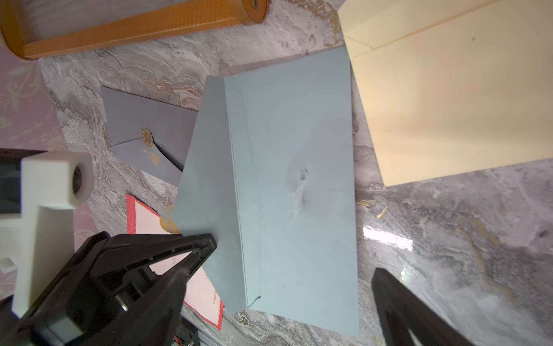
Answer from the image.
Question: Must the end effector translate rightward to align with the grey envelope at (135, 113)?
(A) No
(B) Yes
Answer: (A) No

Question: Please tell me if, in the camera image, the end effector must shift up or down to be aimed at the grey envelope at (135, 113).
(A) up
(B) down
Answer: (A) up

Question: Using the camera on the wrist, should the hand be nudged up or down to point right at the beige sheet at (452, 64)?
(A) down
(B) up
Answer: (B) up

